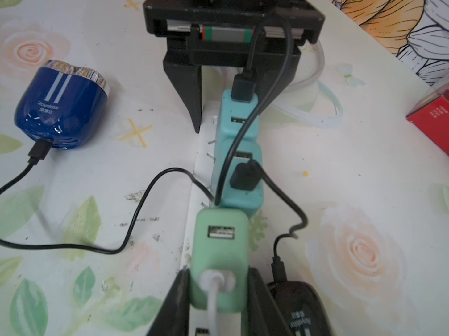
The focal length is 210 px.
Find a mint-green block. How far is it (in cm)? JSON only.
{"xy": [215, 253], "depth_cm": 7.9}
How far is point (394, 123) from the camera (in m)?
0.281
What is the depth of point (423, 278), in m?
0.200
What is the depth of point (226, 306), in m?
0.072
